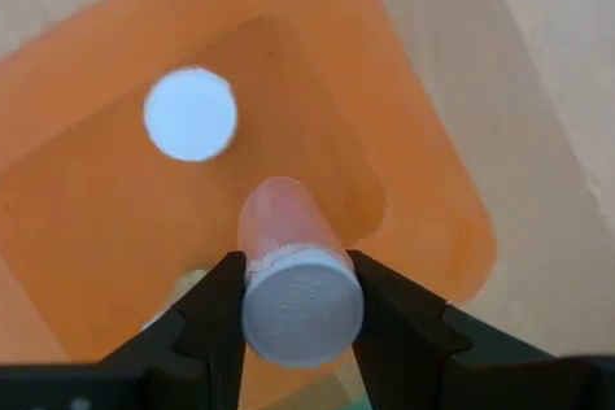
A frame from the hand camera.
If the gripper drifted off the small bottle at (302,312) and ended up over the white cap at (190,110), which way did it drift, right or left?

left

Sweeping your gaze down the frame from its upper edge, which would you notice first, the white cap at (190,110) or the small bottle at (302,312)?

the white cap

If the gripper drifted off the white cap at (190,110) and ended up over the small bottle at (302,312), which way did it drift, right or left?

right

